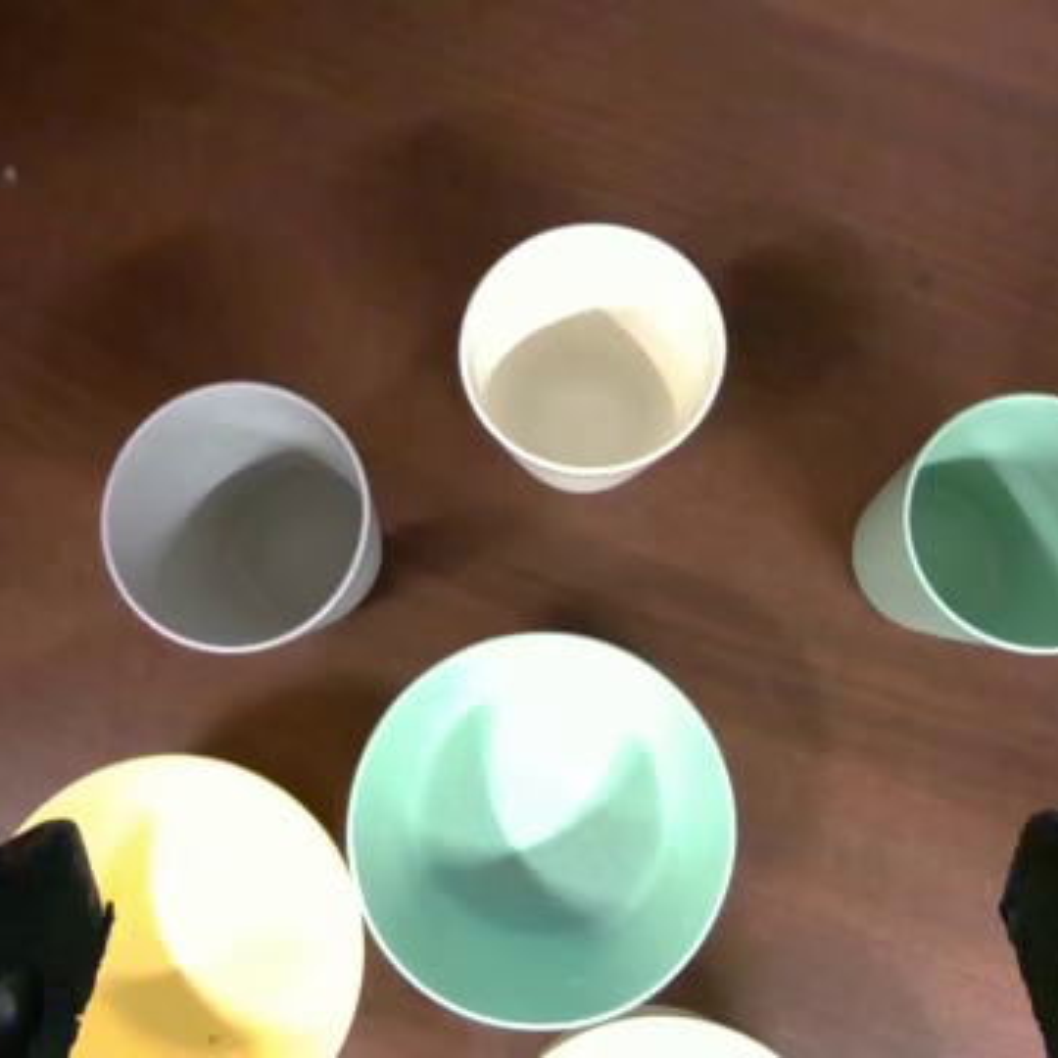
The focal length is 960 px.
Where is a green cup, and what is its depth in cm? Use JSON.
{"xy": [545, 818], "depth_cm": 33.9}
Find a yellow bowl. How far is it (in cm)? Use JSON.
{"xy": [230, 968], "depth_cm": 33.1}
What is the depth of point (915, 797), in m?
0.343
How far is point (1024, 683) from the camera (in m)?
0.349
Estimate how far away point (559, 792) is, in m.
0.340
